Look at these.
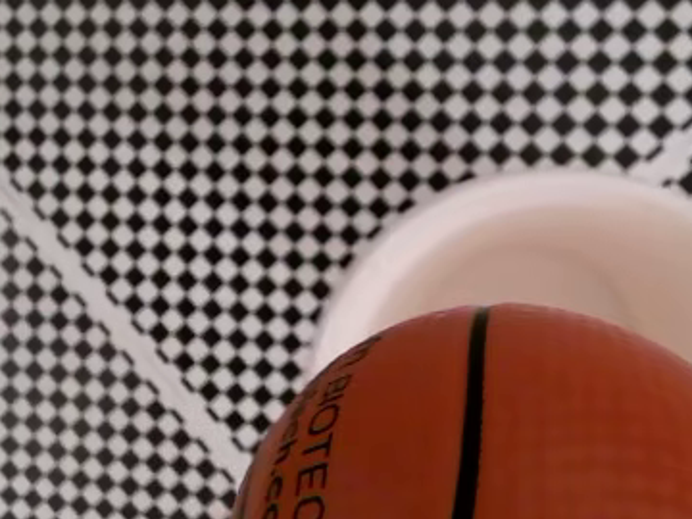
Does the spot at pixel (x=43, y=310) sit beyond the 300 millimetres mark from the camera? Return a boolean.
False

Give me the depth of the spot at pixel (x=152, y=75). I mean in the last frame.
219 millimetres.

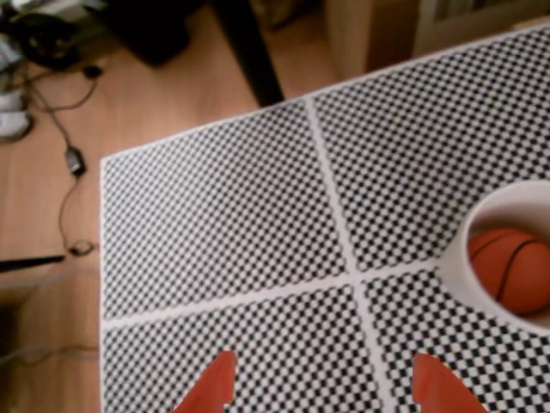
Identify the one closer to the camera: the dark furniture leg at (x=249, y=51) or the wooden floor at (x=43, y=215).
The dark furniture leg.

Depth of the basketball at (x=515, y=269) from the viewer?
193 millimetres.

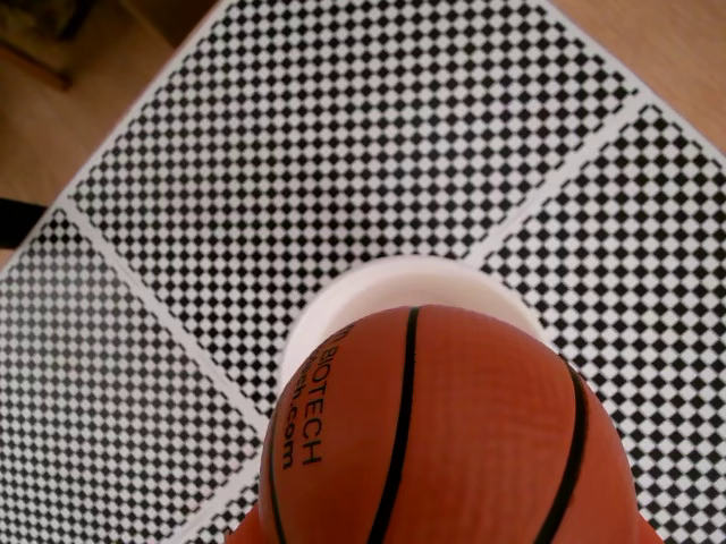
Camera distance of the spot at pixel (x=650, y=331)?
192 millimetres.

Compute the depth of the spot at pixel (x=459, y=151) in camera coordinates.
204 millimetres.

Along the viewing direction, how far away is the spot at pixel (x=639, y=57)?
190 millimetres.

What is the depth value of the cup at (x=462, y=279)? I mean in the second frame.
192 millimetres.

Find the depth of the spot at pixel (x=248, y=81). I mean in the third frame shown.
221 millimetres.

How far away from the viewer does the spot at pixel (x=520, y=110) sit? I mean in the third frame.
199 millimetres.

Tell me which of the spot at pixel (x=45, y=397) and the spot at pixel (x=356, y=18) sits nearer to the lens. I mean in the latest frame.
The spot at pixel (x=356, y=18).

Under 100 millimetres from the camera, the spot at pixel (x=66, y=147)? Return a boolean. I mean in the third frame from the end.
False

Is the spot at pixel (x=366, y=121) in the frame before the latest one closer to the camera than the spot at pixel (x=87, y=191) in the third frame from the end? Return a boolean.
False

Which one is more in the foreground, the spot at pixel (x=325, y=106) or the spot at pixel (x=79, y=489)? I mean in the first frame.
The spot at pixel (x=325, y=106).

